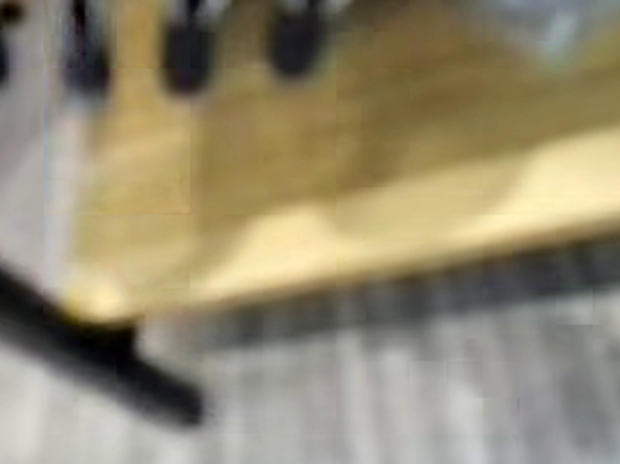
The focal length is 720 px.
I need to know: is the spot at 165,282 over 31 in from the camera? No.
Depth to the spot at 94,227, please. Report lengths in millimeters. 388 mm.
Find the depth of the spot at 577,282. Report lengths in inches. 16.1 in.
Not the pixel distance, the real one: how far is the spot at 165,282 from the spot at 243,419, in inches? 6.1 in.
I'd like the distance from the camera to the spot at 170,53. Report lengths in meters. 0.156 m.
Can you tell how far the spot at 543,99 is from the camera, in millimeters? 325 mm.
